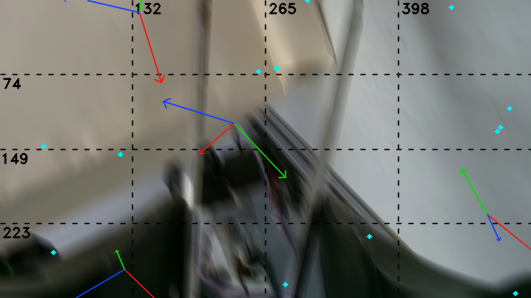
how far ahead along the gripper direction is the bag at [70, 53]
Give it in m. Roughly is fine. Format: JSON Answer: {"result_m": 0.12}
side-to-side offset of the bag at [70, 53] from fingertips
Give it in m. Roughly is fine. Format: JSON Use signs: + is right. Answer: {"right_m": -0.11}
